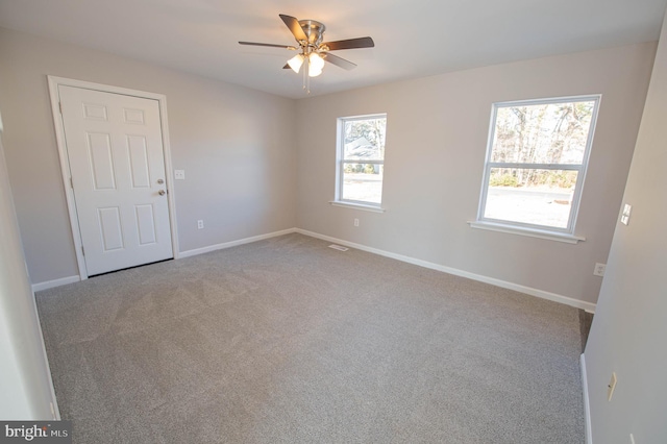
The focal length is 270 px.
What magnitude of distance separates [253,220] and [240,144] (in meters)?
1.26

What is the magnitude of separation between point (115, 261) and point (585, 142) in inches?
206

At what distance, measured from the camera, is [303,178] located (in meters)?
5.02

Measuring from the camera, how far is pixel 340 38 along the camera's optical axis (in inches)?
95.3

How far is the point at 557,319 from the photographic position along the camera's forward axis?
2479 mm

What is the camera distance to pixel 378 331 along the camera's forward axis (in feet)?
7.37

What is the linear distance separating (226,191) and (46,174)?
6.24 ft

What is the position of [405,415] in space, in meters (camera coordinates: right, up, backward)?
(0.41, -1.08, -1.50)

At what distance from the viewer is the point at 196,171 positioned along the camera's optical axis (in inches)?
148

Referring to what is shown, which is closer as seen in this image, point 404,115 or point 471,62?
point 471,62

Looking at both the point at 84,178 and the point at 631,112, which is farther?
the point at 84,178

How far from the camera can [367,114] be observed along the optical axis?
3.93 metres

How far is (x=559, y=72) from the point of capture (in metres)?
2.54

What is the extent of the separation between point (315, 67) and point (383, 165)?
2.00 m

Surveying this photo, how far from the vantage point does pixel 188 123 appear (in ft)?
11.7

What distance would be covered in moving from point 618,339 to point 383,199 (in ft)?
9.53

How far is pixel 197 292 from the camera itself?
9.31 ft

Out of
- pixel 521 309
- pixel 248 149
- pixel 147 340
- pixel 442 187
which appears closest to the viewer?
pixel 147 340

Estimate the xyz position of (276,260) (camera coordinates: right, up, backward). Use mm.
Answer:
(-803, -538, -3797)

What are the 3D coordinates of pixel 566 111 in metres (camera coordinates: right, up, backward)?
(2.28, 1.09, -2.63)

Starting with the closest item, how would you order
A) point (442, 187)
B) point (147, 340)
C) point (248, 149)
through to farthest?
point (147, 340) → point (442, 187) → point (248, 149)

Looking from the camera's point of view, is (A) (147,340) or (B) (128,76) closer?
(A) (147,340)

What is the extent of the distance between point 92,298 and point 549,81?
4934mm
